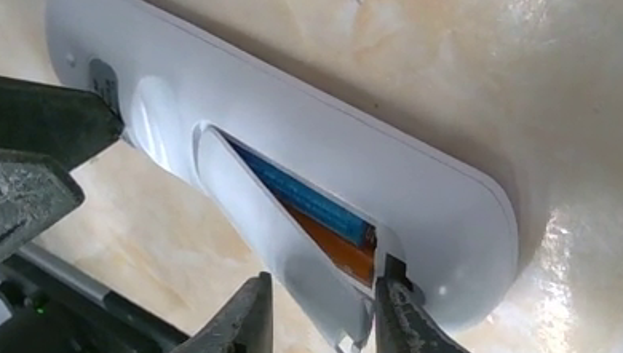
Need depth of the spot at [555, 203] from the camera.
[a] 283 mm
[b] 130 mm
[b] 130 mm
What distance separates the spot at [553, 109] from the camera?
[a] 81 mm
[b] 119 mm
[b] 119 mm
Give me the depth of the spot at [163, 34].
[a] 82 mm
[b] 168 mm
[b] 168 mm
